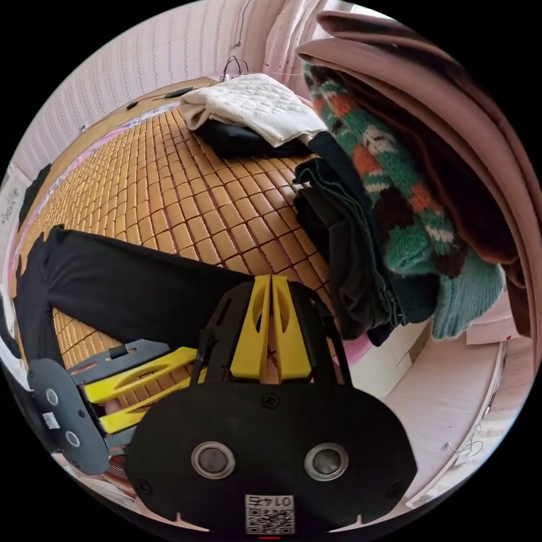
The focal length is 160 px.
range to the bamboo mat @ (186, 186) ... 8.3 inches
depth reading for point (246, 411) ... 1.6 inches
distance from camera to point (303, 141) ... 9.3 inches
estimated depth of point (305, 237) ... 8.3 inches
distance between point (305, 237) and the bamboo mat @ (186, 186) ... 8.1 inches
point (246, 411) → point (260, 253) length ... 6.8 inches
